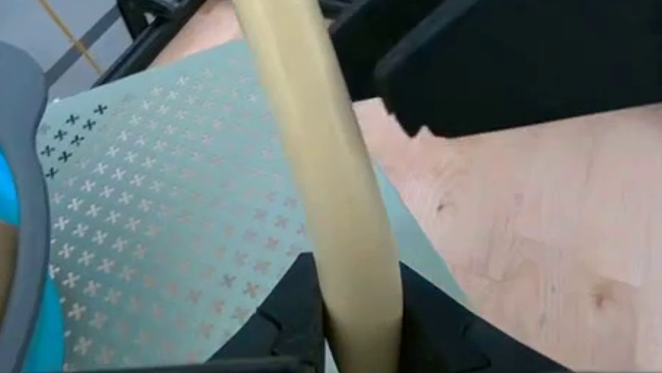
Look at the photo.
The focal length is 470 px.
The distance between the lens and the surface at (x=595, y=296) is 34.7cm.
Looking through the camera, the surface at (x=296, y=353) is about 6.3cm away.
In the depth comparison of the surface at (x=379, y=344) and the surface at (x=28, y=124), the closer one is the surface at (x=379, y=344).
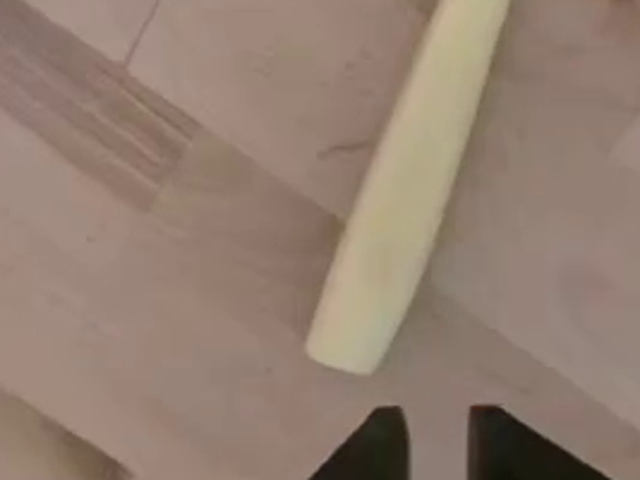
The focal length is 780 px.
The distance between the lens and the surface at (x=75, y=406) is 21.1cm.
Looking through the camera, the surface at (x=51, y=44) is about 18.2cm away.
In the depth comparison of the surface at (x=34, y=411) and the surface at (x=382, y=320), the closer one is the surface at (x=382, y=320).
